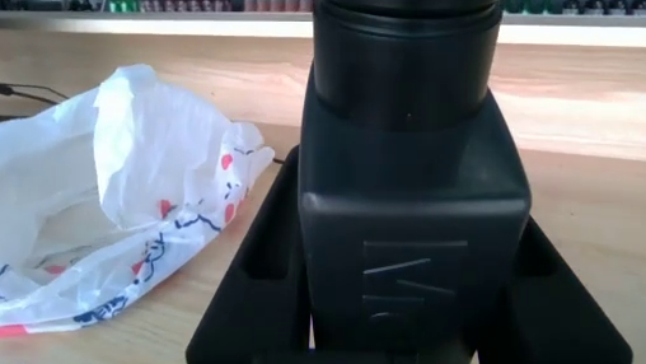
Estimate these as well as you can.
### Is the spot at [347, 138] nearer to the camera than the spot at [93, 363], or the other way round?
The spot at [347, 138].

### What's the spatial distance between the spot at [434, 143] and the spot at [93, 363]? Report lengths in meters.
0.311 metres.

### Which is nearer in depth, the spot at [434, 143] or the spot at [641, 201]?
The spot at [434, 143].

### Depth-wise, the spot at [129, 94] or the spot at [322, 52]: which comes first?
The spot at [322, 52].

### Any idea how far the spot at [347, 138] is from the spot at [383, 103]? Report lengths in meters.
0.009 metres.

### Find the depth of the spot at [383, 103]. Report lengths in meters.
0.069 metres.

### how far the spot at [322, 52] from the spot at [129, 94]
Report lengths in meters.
0.362 metres.

